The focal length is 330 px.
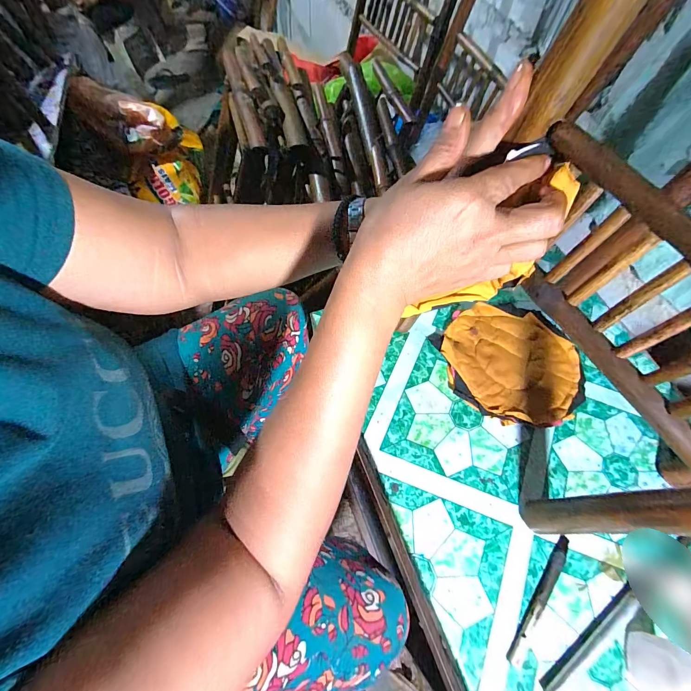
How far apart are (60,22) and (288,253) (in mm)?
1375

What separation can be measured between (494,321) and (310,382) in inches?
12.84

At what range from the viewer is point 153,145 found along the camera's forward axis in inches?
44.27

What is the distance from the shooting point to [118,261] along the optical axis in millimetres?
259

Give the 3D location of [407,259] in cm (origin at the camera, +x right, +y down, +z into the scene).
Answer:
(4.0, -5.5, 21.2)

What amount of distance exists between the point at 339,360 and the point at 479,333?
0.281 meters

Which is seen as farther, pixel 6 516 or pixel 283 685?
pixel 283 685

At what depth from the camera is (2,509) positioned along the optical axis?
149 millimetres

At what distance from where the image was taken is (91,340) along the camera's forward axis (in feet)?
0.782

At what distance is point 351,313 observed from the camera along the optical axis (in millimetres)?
222

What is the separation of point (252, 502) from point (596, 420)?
1.371 ft

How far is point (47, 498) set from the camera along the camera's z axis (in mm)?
170

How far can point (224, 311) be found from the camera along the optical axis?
1.720ft

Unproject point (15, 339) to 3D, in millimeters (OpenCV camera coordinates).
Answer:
(-186, -4, 187)

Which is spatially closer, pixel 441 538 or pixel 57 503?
pixel 57 503

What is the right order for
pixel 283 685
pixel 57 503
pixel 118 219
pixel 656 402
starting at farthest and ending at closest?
pixel 283 685
pixel 118 219
pixel 656 402
pixel 57 503

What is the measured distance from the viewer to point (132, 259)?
0.269 m

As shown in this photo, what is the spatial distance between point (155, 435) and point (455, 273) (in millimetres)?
260

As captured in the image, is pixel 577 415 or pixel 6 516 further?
pixel 577 415

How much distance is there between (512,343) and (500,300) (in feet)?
0.241

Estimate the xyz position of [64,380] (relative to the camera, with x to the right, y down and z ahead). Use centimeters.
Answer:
(-17.4, 2.1, 20.6)

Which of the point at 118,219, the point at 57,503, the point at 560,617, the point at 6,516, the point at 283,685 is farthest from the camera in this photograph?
the point at 283,685

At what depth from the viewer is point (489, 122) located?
22.5cm
